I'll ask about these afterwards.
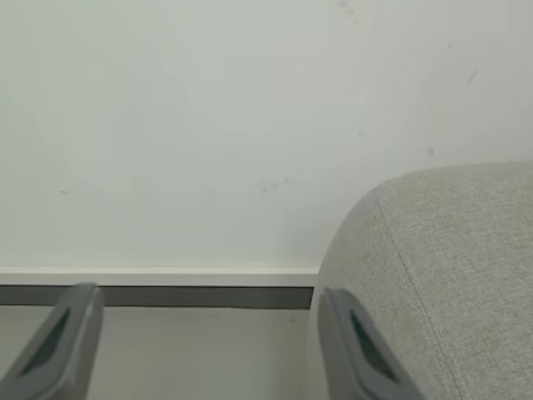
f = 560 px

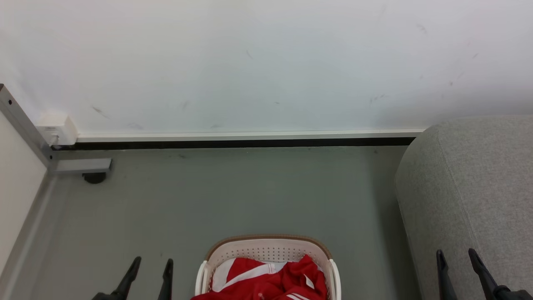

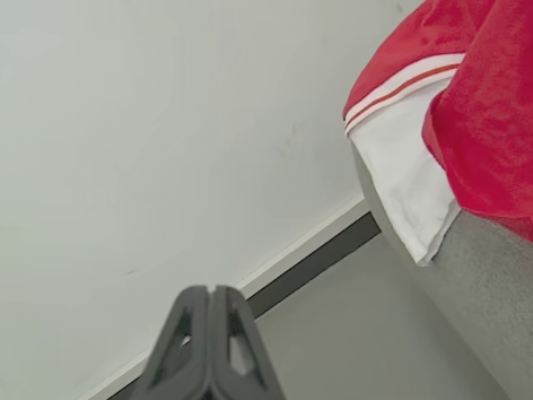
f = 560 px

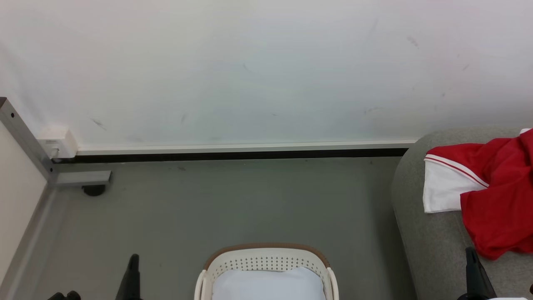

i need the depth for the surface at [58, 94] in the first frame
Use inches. Approximately 27.0 inches.
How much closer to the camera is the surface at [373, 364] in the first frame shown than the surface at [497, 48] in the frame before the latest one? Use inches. 6.5 inches.
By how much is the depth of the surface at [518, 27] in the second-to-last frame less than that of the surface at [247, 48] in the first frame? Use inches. 16.5 inches.
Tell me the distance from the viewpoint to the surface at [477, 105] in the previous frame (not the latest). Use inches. Approximately 10.2 inches.
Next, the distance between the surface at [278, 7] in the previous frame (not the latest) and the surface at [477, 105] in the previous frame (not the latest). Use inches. Approximately 17.7 inches.
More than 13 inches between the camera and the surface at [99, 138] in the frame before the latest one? Yes.
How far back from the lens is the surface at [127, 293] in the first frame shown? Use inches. Approximately 32.3 inches.
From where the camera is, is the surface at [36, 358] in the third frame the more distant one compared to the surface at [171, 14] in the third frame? Yes.
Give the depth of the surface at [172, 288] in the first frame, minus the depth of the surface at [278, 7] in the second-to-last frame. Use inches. 6.1 inches.
